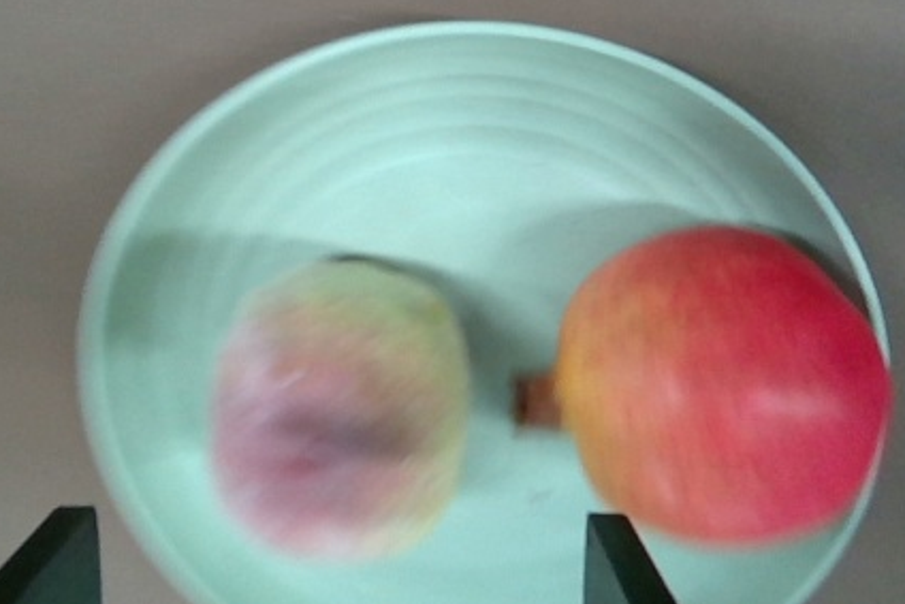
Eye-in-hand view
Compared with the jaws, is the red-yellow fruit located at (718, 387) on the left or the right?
right
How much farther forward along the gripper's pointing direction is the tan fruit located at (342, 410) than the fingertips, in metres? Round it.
0.04 m
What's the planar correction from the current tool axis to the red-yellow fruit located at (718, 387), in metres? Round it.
right: 0.08 m, then up: 0.02 m
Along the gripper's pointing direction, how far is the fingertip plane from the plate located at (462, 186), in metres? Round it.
0.08 m
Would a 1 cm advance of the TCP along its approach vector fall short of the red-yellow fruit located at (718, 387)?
yes
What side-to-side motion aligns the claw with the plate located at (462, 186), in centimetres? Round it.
right: 3 cm
